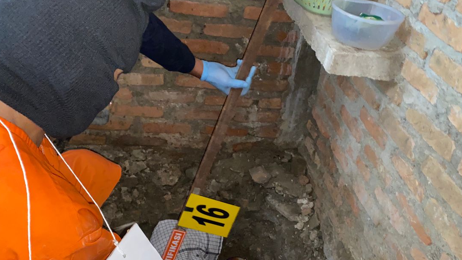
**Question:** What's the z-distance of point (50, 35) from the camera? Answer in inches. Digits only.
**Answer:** 42.1

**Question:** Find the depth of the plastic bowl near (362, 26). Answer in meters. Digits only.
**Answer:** 1.483

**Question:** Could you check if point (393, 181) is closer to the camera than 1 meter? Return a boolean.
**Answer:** false

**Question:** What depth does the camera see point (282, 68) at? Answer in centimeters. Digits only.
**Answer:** 222.3

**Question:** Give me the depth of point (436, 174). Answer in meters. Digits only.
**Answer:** 1.461

